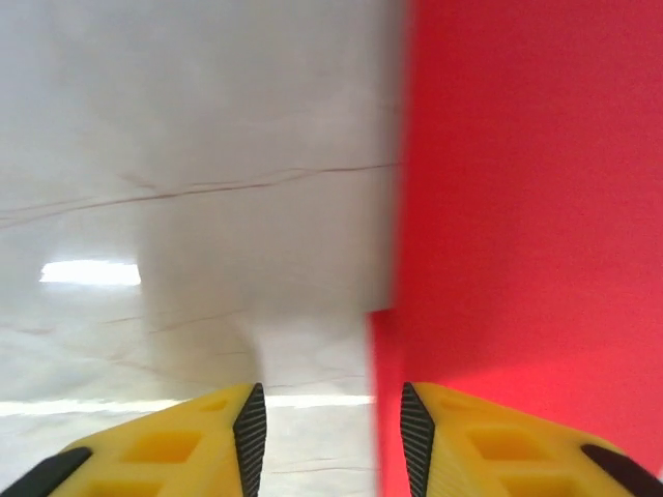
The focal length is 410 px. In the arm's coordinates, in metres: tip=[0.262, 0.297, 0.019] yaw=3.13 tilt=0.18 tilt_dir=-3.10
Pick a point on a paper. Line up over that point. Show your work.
Paper: at (528, 206)
Where the gripper would land: (327, 381)
Offset right in the image: about 0.044 m
Offset up in the image: about 0.043 m
Image right, in the arm's axes = (cos(yaw), sin(yaw)) = (cos(3.13), sin(3.13)) = (-1.000, 0.012)
Image up, in the arm's axes = (-sin(yaw), cos(yaw)) = (-0.012, -1.000)
Move = offset right * image right + offset up * image up = 0.044 * (-1.000, 0.012) + 0.043 * (-0.012, -1.000) = (-0.045, -0.042) m
Goal = tip + move = (0.262, 0.297) + (-0.045, -0.042) = (0.217, 0.255) m
Length of the move = sqrt((-0.045)^2 + (-0.042)^2) = 0.062 m
Lined up to begin with (within 0.02 m)? 0.062 >= 0.02, so no
